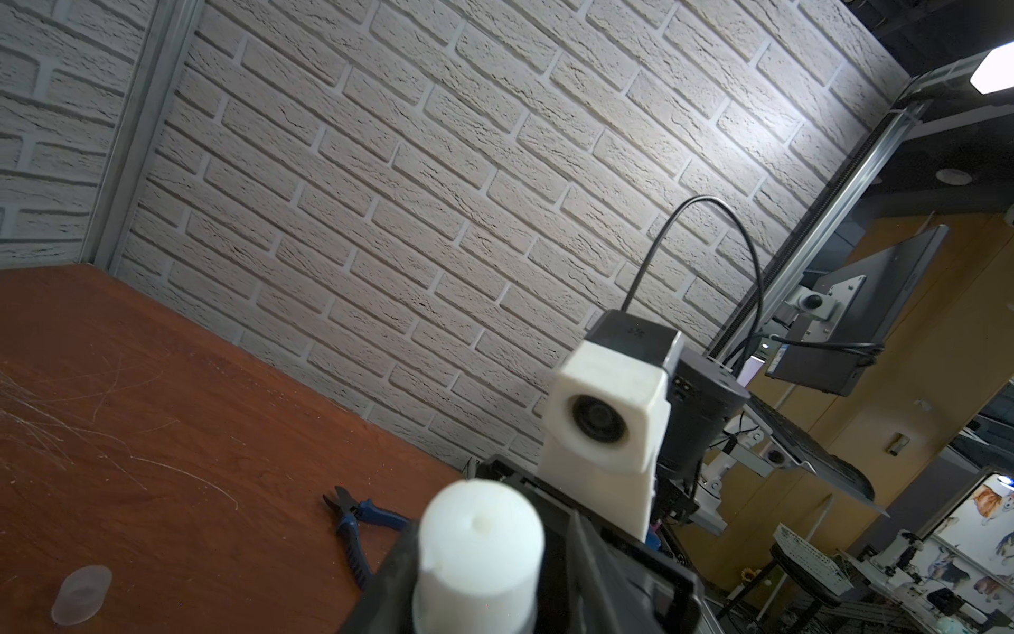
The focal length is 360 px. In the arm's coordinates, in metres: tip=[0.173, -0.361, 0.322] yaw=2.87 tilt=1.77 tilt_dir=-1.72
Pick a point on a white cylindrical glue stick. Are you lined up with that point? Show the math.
White cylindrical glue stick: pixel (480, 527)
Where the gripper would land if lowered vertically: below the image
Error right in the image: about -0.011 m
Error up in the image: about -0.019 m, after correcting for the viewing angle (in raw pixels, the point is above the landing spot)
Image right, in the arm's axes = (cos(yaw), sin(yaw)) = (cos(2.87), sin(2.87)) = (-0.963, 0.268)
Image up, in the arm's axes = (-sin(yaw), cos(yaw)) = (-0.268, -0.963)
Move = error right * image right + error up * image up = -0.011 * (-0.963, 0.268) + (-0.019) * (-0.268, -0.963) = (0.016, 0.015) m
Target = tip + move = (0.173, -0.361) + (0.016, 0.015) = (0.189, -0.346) m
Distance to move = sqrt(0.016^2 + 0.015^2) = 0.022 m
Lined up (within 0.02 m)? 0.022 >= 0.02, so no
